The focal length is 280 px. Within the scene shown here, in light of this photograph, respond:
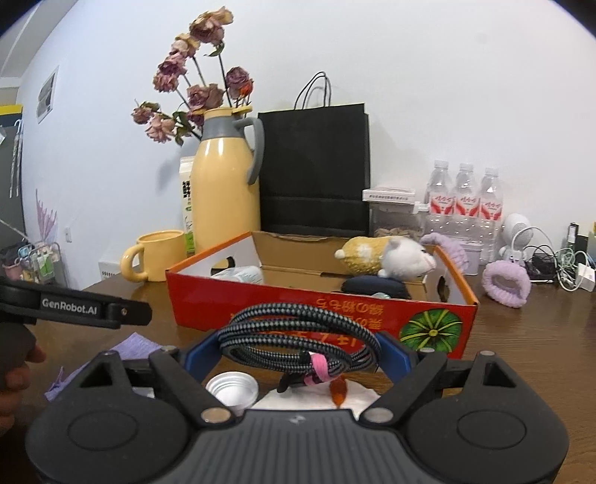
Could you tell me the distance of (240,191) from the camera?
1.598 ft

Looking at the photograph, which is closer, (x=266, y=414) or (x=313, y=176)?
(x=266, y=414)

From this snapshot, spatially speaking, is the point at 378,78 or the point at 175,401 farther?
the point at 378,78

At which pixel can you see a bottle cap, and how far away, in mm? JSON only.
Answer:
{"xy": [232, 387], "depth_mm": 203}

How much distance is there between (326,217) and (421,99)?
0.377 m

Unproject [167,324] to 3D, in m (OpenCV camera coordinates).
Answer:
(-0.166, 0.072, 0.320)

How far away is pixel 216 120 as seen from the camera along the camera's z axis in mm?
457

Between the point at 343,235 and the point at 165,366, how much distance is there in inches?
20.70

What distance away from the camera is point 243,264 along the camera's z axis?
0.463m

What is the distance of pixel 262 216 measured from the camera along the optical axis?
63.2 cm

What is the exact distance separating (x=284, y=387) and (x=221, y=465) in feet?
0.562

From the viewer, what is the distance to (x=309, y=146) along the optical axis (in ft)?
1.813

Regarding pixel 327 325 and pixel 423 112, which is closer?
pixel 327 325

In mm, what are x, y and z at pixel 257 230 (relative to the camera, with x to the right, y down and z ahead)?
(-81, -76, 542)

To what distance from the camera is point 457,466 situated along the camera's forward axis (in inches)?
1.36

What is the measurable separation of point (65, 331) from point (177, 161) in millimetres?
689

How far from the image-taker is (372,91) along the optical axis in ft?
1.810

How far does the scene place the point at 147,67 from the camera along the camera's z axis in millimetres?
723
